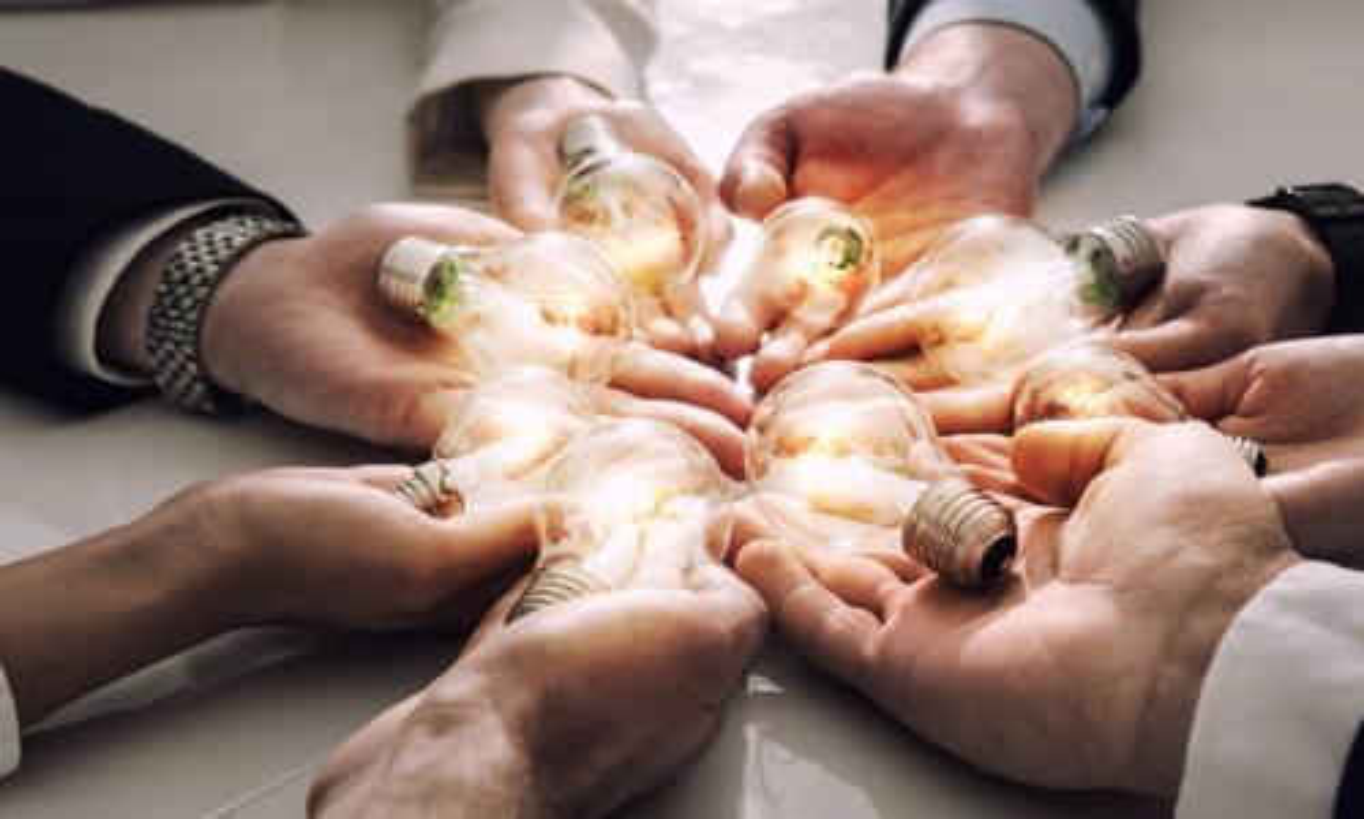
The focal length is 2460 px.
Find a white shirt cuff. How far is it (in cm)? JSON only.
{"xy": [105, 282], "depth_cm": 88.2}
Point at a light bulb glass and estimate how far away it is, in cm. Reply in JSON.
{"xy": [868, 476], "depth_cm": 75.8}
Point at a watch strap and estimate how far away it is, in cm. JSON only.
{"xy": [192, 307], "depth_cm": 87.1}
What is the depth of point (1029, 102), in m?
1.010
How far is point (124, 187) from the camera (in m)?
0.898
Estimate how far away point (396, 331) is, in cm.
86.4
